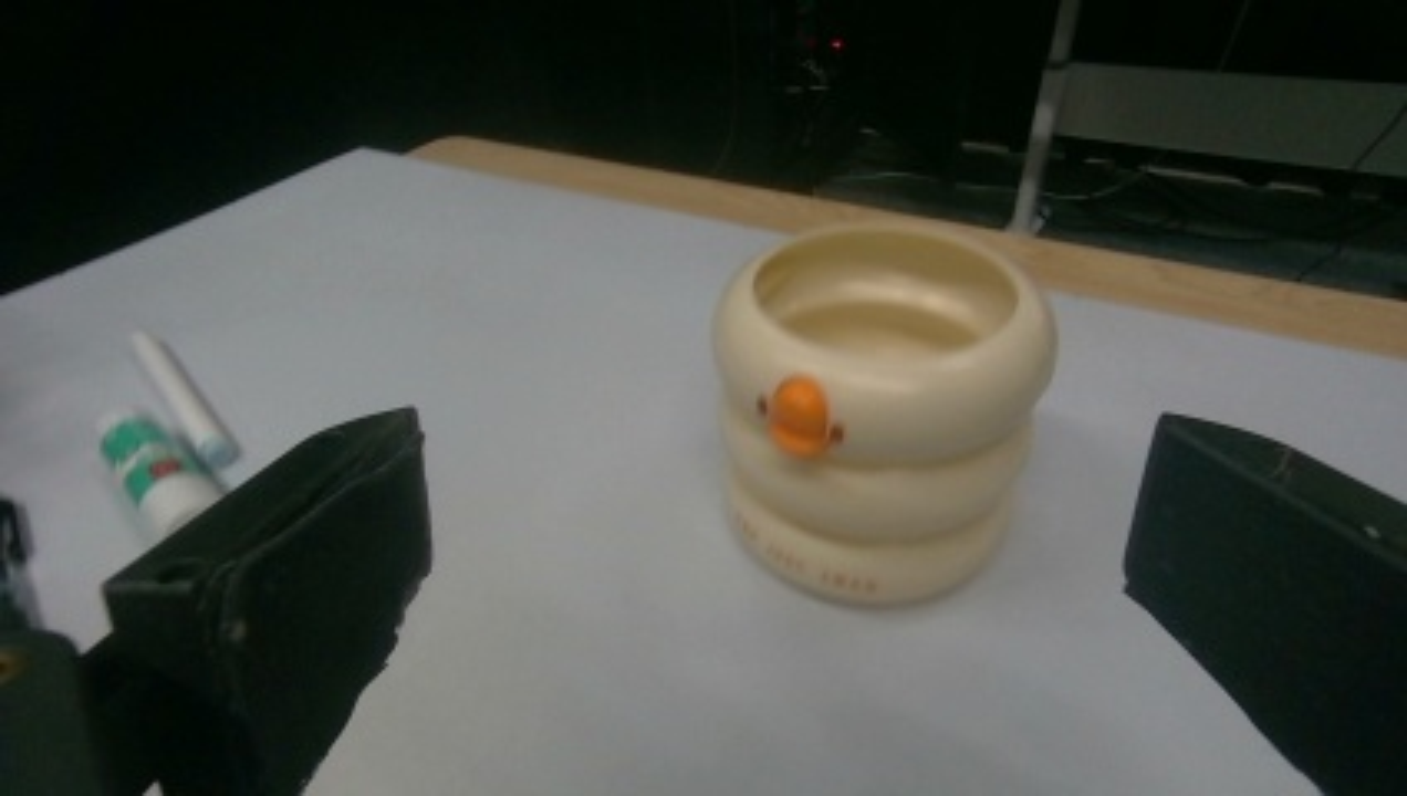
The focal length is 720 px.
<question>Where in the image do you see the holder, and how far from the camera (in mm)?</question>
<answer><884, 416>, 189 millimeters</answer>
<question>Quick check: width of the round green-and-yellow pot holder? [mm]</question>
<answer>Not visible</answer>
